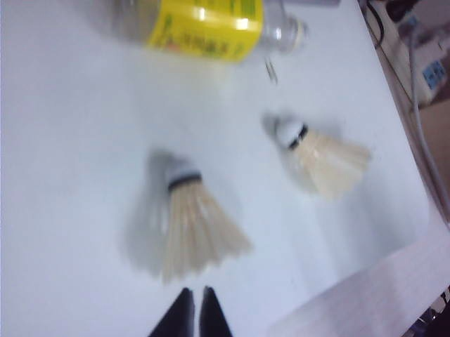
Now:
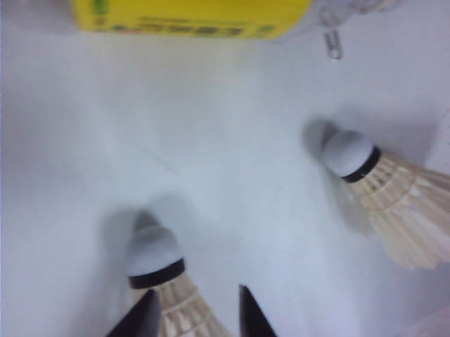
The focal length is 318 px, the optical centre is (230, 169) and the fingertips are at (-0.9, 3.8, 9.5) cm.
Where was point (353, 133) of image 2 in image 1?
[290, 118]
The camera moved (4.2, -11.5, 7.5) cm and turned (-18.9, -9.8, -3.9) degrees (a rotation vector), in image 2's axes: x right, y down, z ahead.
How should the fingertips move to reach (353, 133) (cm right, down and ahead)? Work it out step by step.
In image 1: (290, 118)
Lens distortion: small
With the camera's turn undone = (290, 118) rotated by (18.9, 9.8, 3.9) degrees = (368, 1)
Shift in y = 1 − 133 = -132 px
Pixels from centre = 1 − 169 = -168 px
Depth = (focal length × move down − pixels from centre × move ahead) ÷ shift = (318 × (-11.5) − (-168) × 7.5) ÷ (-132) = (-3657 − (-1260)) ÷ (-132) = -2397 ÷ (-132) = 18.2 cm
Right of the camera = (x − centre x) × depth ÷ focal length = (353 − 230) × 18.2 ÷ 318 = 7.0 cm
Down from the camera = (y − centre y) × depth ÷ focal length = (133 − 169) × 18.2 ÷ 318 = -2.1 cm
From the fingertips = (right, down, depth) − fingertips = (7.0, -2.1, 18.2) − (-0.9, 3.8, 9.5) = (7.9, -5.9, 8.7) cm
Would closing now pinch that exact spot? no
